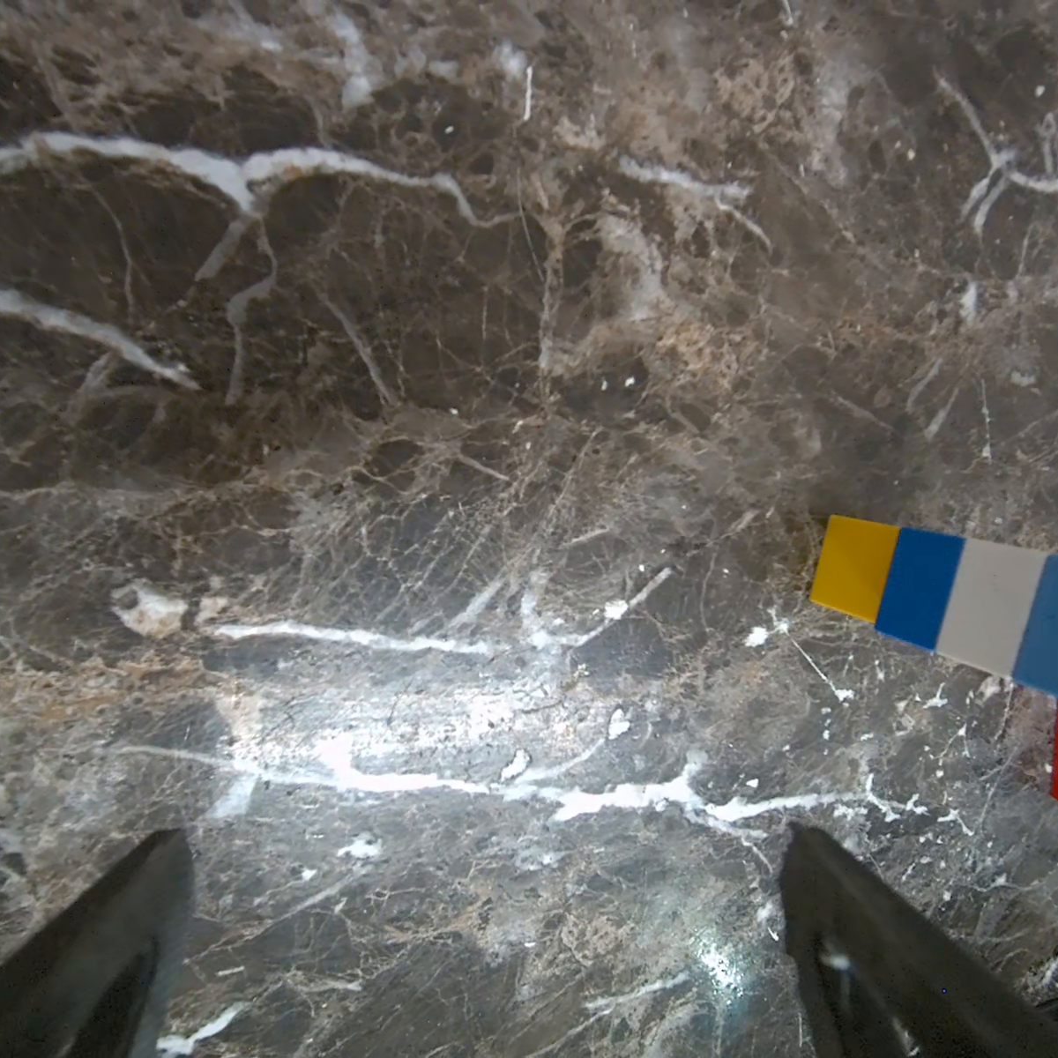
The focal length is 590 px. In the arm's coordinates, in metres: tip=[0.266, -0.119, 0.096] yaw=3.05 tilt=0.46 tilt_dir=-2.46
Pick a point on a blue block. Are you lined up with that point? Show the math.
Blue block: at (925, 556)
Where the gripper would land: (387, 668)
Error right in the picture: about 0.152 m
Error up in the picture: about 0.030 m
Picture right, in the arm's axes = (cos(yaw), sin(yaw)) = (cos(3.05), sin(3.05)) = (-0.996, 0.091)
Picture up, in the arm's axes = (-sin(yaw), cos(yaw)) = (-0.091, -0.996)
Move = error right * picture right + error up * picture up = 0.152 * (-0.996, 0.091) + 0.030 * (-0.091, -0.996) = (-0.154, -0.016) m
Goal = tip + move = (0.266, -0.119) + (-0.154, -0.016) = (0.112, -0.135) m
Length of the move = sqrt((-0.154)^2 + (-0.016)^2) = 0.155 m
Lined up (within 0.02 m)? 0.155 >= 0.02, so no
